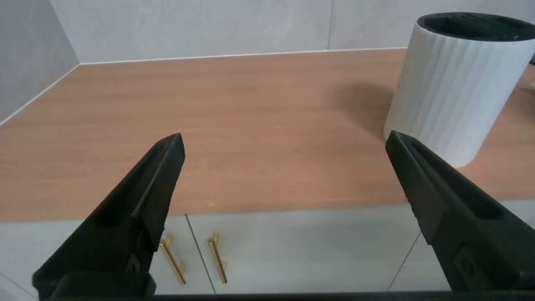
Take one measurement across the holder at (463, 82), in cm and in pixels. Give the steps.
Physical size ~ 14.2 cm
Endpoints: (406, 58), (505, 100)
Apparent size = sqrt((505 - 406)**2 + (100 - 58)**2) = 108 px
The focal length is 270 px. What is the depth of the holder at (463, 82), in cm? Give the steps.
Distance = focal length * physical size / apparent size = 270 * 14.2 / 108 = 35.5 cm
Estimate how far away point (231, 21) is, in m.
0.78
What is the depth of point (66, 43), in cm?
78.4
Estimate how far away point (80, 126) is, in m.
0.55
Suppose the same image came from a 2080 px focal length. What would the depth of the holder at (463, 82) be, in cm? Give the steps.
Distance = focal length * physical size / apparent size = 2080 * 14.2 / 108 = 273.5 cm
